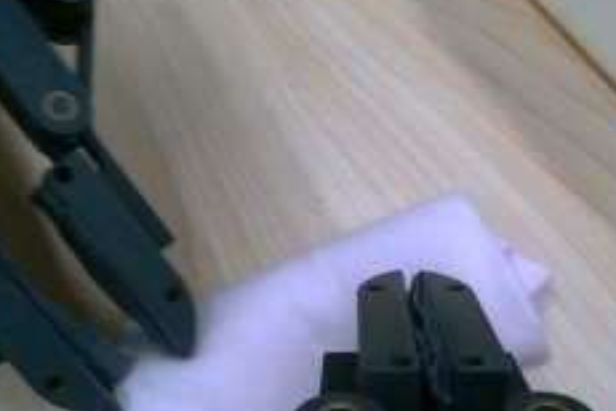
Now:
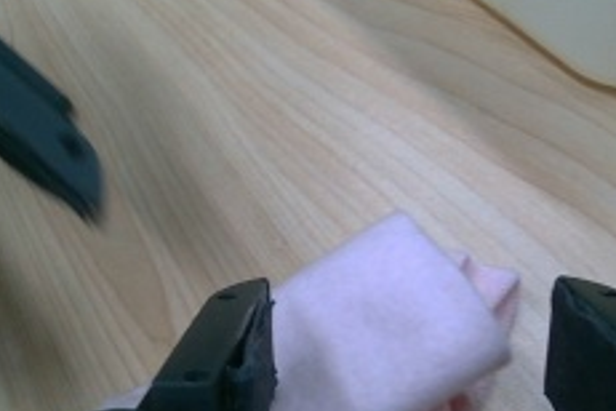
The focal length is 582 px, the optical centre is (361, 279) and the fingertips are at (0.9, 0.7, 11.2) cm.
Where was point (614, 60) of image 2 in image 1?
out of view
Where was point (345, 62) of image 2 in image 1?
[396, 34]
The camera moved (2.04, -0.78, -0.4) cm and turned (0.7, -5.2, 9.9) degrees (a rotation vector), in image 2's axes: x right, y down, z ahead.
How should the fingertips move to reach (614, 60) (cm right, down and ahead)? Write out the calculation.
Same point in image 1: out of view, so can't triangulate
Depth ≈ 16.5 cm
Right of the camera = (x - centre x) * depth / focal length = (614 - 361) * 16.5 / 582 = 7.2 cm
Down from the camera = (y - centre y) * depth / focal length = (60 - 279) * 16.5 / 582 = -6.2 cm
From the fingertips = (right, down, depth) - fingertips = (7.2, -6.2, 16.5) - (0.9, 0.7, 11.2) = (6.3, -6.9, 5.3) cm
Would closing now pinch that exact spot? no
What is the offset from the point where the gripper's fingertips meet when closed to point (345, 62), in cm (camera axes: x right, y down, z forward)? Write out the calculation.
Same point in image 1: (396, 34)
Lens distortion: small
Corrected for the turn = (396, 34) rotated by (-0.7, 5.2, -9.9) degrees = (407, 34)
Disparity in x = 407 - 345 = 62 px
Pixels from centre = 407 - 361 = 46 px
Depth = (focal length * move right - pixels from centre * move ahead) / disparity = (582 * 2.04 - 46 * (-0.4)) / 62 = (1187.28 - (-18.4)) / 62 = 1205.68 / 62 = 19.4 cm
Right of the camera = (x - centre x) * depth / focal length = (345 - 361) * 19.4 / 582 = -0.5 cm
Down from the camera = (y - centre y) * depth / focal length = (62 - 279) * 19.4 / 582 = -7.2 cm
From the fingertips = (right, down, depth) - fingertips = (-0.5, -7.2, 19.4) - (0.9, 0.7, 11.2) = (-1.4, -7.9, 8.2) cm
Would closing now pinch that exact spot? no
